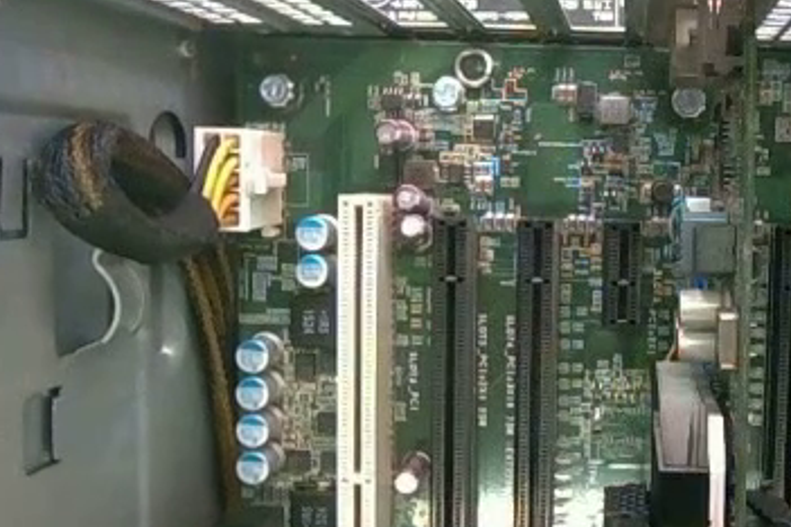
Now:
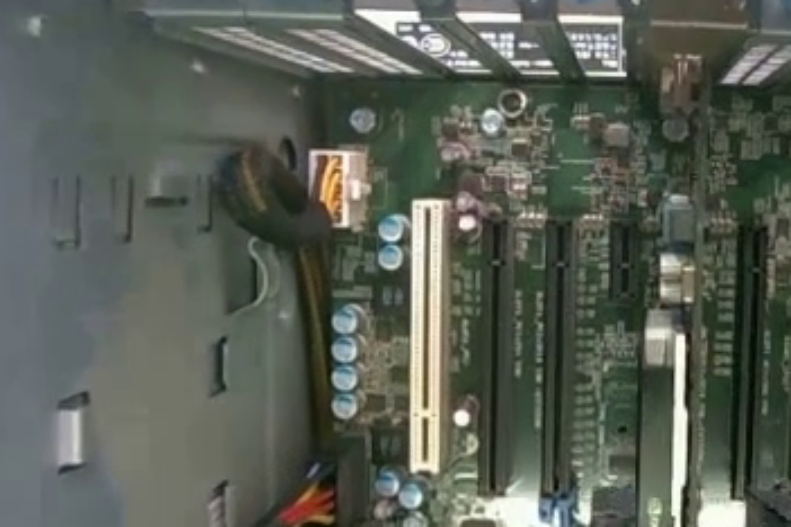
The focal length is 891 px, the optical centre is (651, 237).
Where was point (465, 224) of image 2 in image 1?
[410, 226]
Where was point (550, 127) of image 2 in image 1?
[525, 99]
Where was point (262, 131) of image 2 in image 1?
[122, 101]
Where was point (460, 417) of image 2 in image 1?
[405, 482]
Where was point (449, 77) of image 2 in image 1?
[391, 33]
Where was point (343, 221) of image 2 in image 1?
[243, 223]
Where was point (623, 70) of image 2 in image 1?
[620, 25]
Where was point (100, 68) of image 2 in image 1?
out of view
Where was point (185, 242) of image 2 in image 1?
out of view
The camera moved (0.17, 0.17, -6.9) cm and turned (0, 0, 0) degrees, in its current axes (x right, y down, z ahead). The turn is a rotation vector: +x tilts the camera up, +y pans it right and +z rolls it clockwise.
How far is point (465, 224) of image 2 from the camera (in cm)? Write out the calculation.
Match in image 1: (410, 226)
Lens distortion: small
Corrected for the turn = (410, 226) rotated by (0, 0, 0) degrees = (410, 226)
Parallax in x = 410 - 465 = -55 px
Pixels from centre = 410 - 651 = -241 px
Depth = (focal length × move right - pixels from centre × move ahead) / parallax = (891 × 0.17 - (-241) × (-6.9)) / (-55) = (151.47 - 1662.9) / (-55) = -1511.43 / (-55) = 27.5 cm
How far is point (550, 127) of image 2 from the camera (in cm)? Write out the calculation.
Match in image 1: (525, 99)
Lens distortion: small
Corrected for the turn = (525, 99) rotated by (0, 0, 0) degrees = (525, 99)
Parallax in y = 99 - 127 = -28 px
Pixels from centre = 99 - 237 = -138 px
Depth = (focal length × move down - pixels from centre × move ahead) / parallax = (891 × 0.17 - (-138) × (-6.9)) / (-28) = (151.47 - 952.2) / (-28) = -800.73 / (-28) = 28.6 cm
